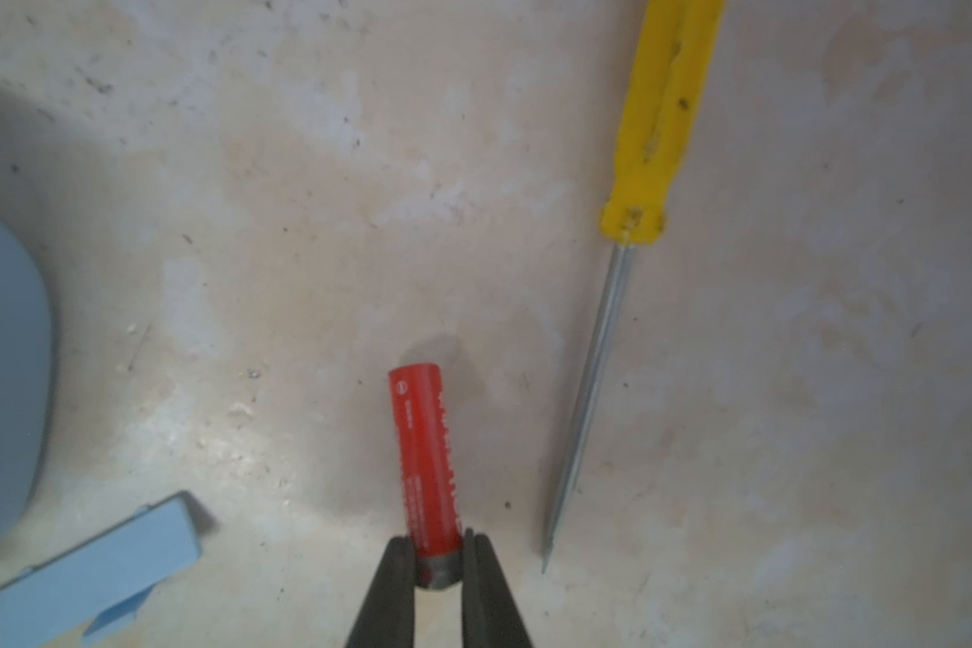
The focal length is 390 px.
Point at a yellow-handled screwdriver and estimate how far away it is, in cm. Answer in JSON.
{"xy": [666, 61], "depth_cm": 8.6}
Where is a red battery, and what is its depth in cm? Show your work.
Pixel: (417, 381)
Edges: (402, 479), (453, 473)
Apparent span = √((453 - 402)² + (479 - 473)²) = 51 px
Physical span ≈ 1.2 cm
Distance from the camera = focal length · physical span / apparent span = 390 · 1.2 / 51 = 9.2 cm
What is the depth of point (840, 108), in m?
0.110
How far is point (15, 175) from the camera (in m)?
0.089
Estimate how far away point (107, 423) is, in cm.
10.0
